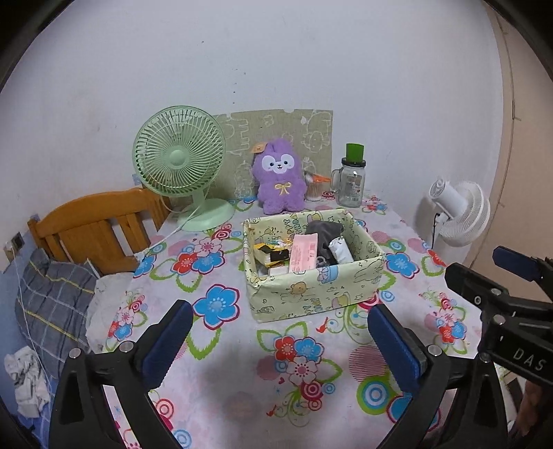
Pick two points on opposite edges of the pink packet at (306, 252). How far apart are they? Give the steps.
True size ≈ 4.1 cm
Opposite edges: (290, 252), (317, 253)
Size in the image = sqrt((317 - 290)^2 + (253 - 252)^2) = 27 px
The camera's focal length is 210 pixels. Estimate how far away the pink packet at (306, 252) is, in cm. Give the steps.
Distance = focal length * true size / size in the image = 210 * 4.1 / 27 = 31.9 cm
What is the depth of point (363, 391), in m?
0.21
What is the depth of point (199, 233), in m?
0.53
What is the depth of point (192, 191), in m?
0.47
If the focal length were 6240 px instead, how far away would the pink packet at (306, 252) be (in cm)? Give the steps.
Distance = focal length * true size / size in the image = 6240 * 4.1 / 27 = 947.6 cm
